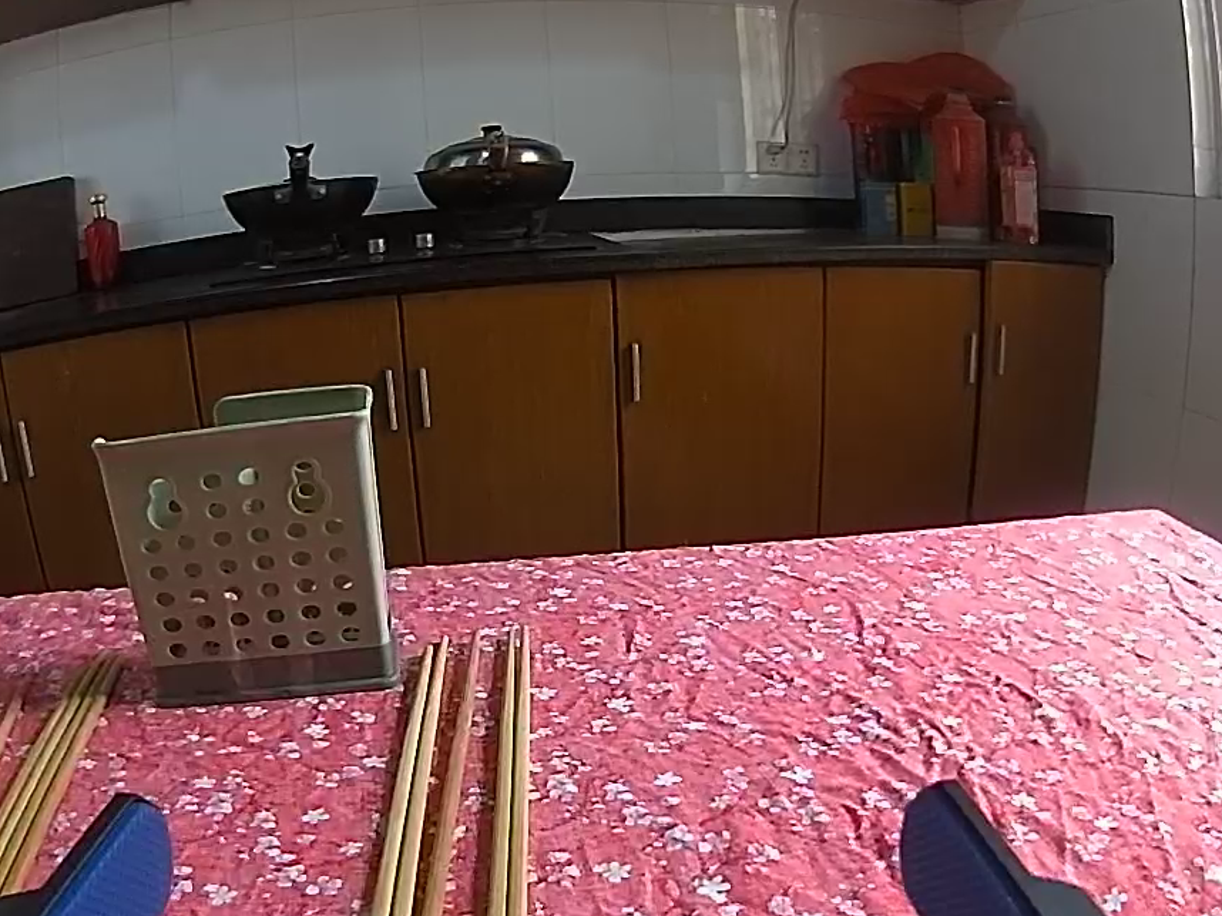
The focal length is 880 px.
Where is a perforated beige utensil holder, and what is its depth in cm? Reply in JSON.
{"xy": [251, 522], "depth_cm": 39.9}
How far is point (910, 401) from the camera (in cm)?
168.5
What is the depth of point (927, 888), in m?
0.098
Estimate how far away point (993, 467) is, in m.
1.773
